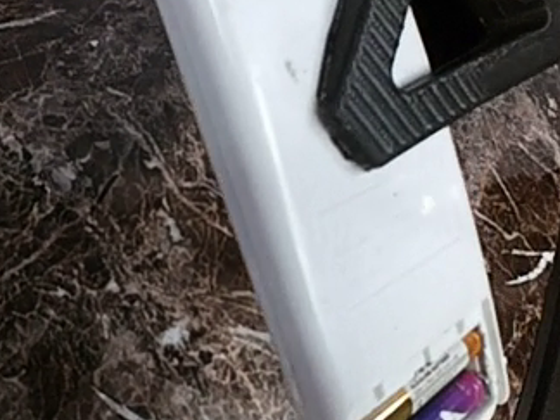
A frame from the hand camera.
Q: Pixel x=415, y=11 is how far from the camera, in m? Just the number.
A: 0.134
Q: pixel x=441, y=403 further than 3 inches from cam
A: Yes.
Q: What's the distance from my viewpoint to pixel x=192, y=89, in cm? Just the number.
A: 9.9
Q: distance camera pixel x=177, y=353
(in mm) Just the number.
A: 223
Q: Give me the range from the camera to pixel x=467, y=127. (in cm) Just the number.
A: 36.8
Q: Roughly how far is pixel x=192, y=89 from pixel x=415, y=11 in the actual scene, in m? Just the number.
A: 0.064
